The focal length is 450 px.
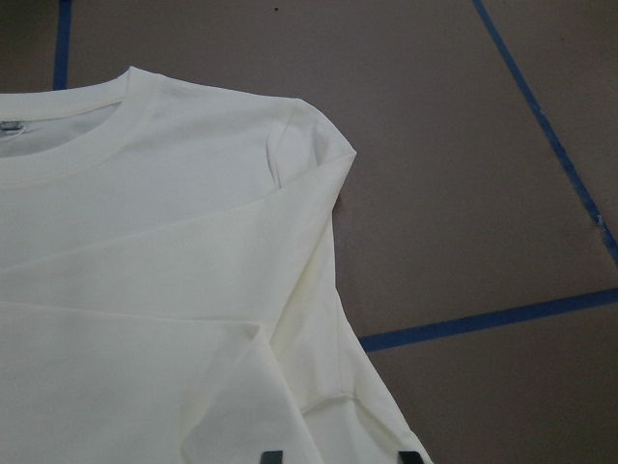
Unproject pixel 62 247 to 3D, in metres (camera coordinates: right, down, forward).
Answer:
(-0.156, 0.008, 0.284)

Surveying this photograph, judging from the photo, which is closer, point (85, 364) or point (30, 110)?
point (85, 364)

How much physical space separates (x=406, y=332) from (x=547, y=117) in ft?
0.830

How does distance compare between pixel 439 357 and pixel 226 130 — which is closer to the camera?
pixel 439 357

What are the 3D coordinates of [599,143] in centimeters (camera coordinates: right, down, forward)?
(25.6, -8.0, 39.6)

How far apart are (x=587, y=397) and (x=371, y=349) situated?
0.464 ft

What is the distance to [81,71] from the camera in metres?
0.358

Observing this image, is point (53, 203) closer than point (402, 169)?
Yes

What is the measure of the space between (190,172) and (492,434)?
261mm

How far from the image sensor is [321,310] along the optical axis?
0.280 m

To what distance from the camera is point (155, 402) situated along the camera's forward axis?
0.804ft

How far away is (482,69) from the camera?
423 millimetres

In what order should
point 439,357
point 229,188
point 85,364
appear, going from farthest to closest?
point 229,188 → point 439,357 → point 85,364

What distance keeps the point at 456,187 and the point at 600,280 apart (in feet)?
0.404

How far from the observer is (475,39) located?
0.443m

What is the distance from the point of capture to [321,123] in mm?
357

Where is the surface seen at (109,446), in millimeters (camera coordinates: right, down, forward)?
(-104, 110, 233)

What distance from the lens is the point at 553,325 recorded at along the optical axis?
0.305 meters

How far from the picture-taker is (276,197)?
0.323 m

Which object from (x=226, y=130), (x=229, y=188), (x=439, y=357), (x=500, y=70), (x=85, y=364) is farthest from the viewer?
(x=500, y=70)

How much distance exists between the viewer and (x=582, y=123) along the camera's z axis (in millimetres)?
405

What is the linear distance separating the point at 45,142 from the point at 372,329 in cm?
26.3

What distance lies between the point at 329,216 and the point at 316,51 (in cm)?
18.0
